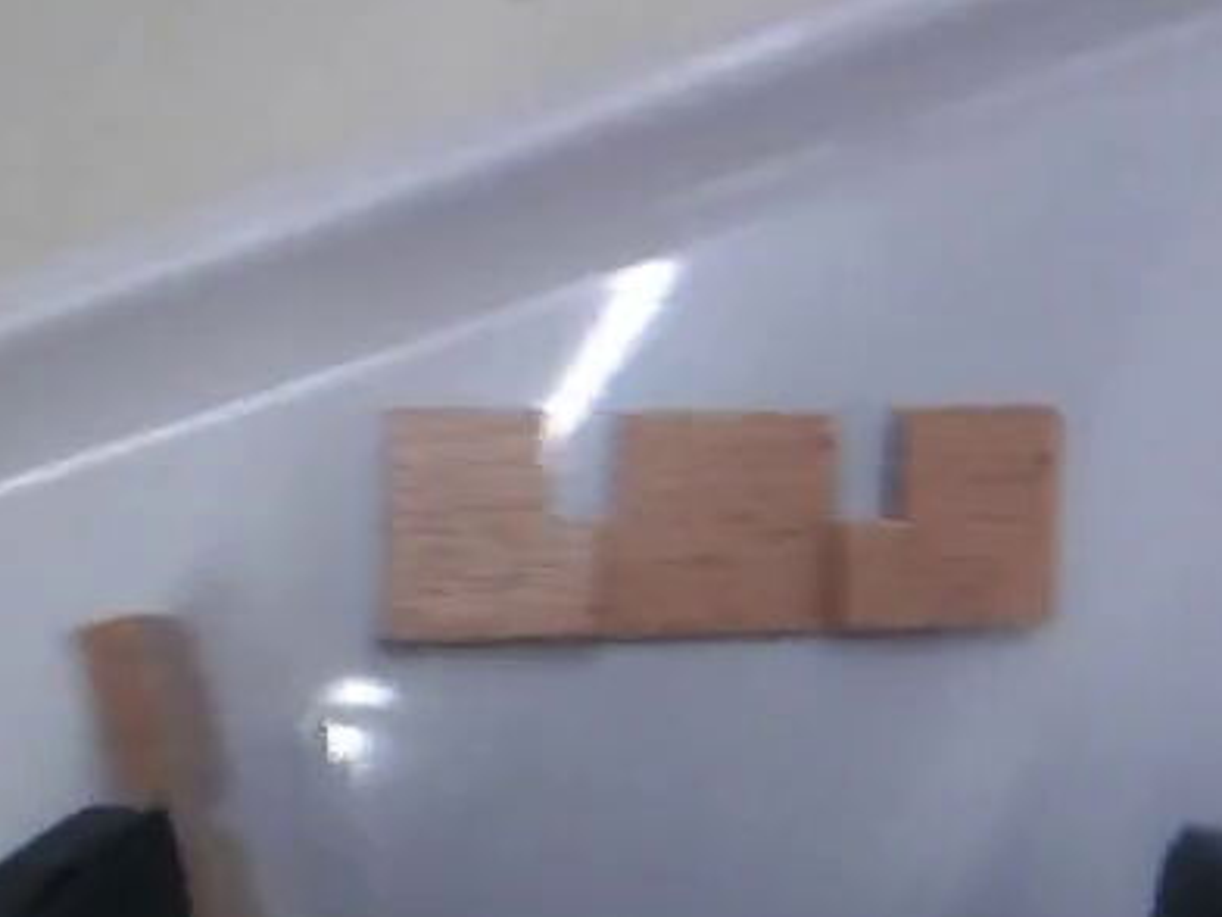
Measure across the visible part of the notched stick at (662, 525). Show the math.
Physical size ≈ 7.5 cm
Edges: (387, 527), (1057, 523)
Size in pixels = √((1057 − 387)² + (527 − 523)²) = 670 px
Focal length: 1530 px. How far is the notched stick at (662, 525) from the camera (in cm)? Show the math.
Depth = focal length × physical size / size in pixels = 1530 × 7.5 / 670 = 17.1 cm
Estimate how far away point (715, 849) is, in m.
0.171
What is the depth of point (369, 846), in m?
0.167
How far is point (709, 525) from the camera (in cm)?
17.0
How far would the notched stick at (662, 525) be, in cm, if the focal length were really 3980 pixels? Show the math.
Depth = focal length × physical size / size in pixels = 3980 × 7.5 / 670 = 44.6 cm
